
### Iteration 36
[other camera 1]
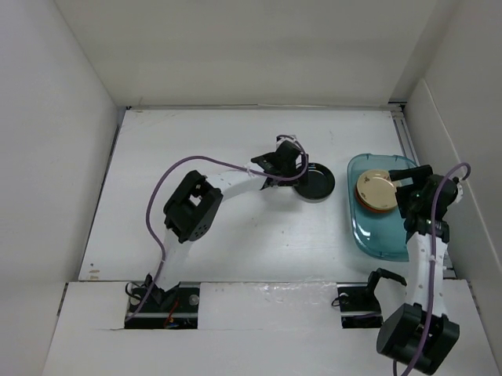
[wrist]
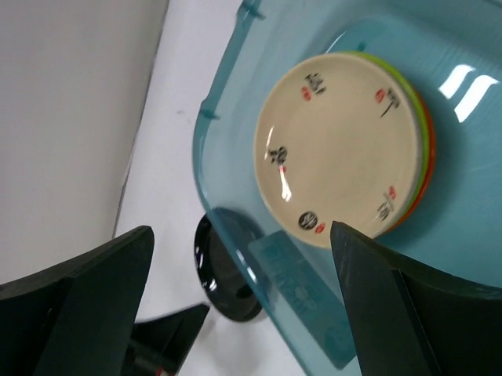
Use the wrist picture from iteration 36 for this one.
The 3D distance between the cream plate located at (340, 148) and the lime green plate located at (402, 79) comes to 6.5 centimetres.
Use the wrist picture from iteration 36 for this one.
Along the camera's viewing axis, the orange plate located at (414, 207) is 22.1 centimetres out.

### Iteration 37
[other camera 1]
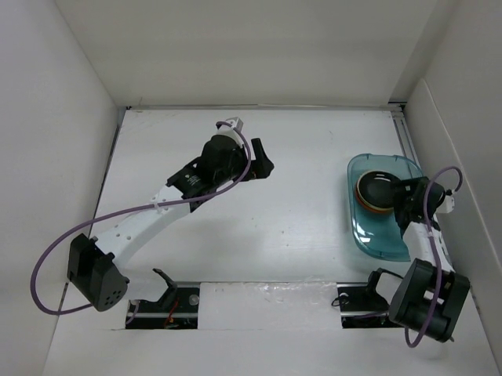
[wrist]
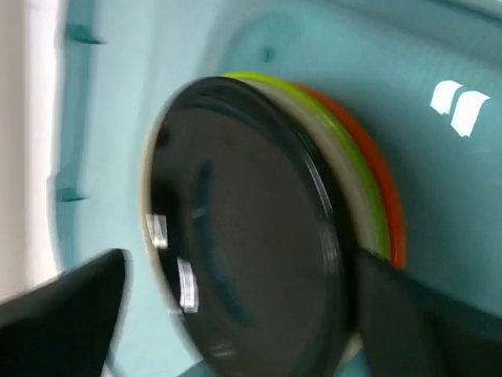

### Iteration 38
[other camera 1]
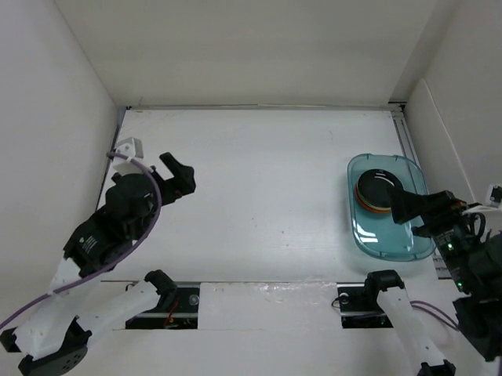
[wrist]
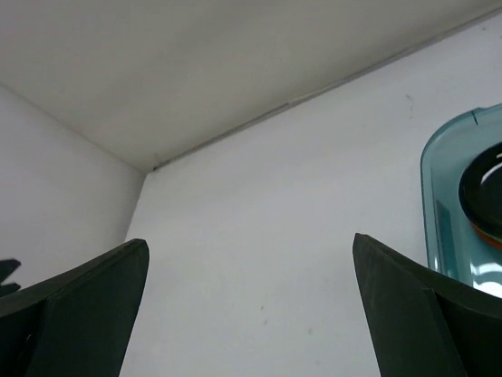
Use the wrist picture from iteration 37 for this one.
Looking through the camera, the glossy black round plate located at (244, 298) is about 18.5 centimetres away.
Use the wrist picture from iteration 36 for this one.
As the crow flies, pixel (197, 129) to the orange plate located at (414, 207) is 20.2 centimetres.
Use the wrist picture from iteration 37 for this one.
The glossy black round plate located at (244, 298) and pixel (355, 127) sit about 8.8 centimetres from each other.
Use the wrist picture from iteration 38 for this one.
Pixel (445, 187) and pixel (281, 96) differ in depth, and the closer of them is pixel (445, 187).
